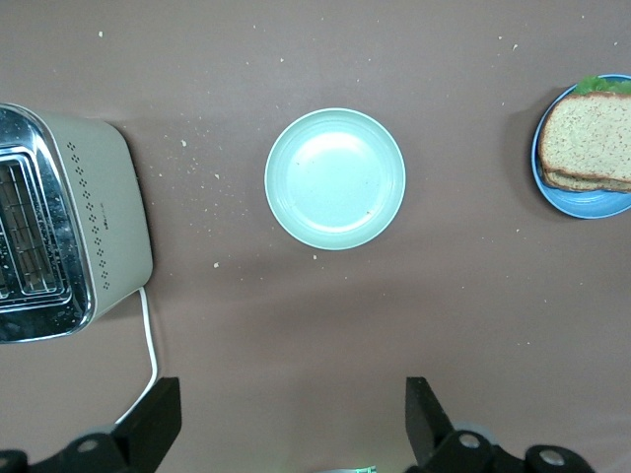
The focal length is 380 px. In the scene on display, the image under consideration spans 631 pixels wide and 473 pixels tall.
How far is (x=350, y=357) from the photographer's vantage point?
623 millimetres

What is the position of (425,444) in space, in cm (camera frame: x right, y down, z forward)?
(3.4, 6.6, 12.2)

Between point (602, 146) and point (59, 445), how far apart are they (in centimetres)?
96.7

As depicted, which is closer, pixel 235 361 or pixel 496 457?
pixel 496 457

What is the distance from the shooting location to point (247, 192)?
0.566 m

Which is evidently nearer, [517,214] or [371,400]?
[517,214]

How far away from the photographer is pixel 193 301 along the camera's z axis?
59.9cm

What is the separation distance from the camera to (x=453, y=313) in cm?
61.1

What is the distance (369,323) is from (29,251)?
45.8 cm

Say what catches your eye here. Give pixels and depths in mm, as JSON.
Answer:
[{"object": "blue plate", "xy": [586, 203], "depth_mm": 565}]

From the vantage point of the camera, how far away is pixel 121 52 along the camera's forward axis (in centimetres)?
52.2

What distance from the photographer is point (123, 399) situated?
63.3 centimetres

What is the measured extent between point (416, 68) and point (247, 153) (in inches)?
10.50

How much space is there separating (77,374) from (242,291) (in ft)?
1.024

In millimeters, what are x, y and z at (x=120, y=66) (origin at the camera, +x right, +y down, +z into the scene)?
(-275, -242, 526)

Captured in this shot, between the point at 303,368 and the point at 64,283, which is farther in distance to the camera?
the point at 303,368

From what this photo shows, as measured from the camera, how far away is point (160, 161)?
55.4 centimetres

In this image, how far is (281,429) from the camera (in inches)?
25.58
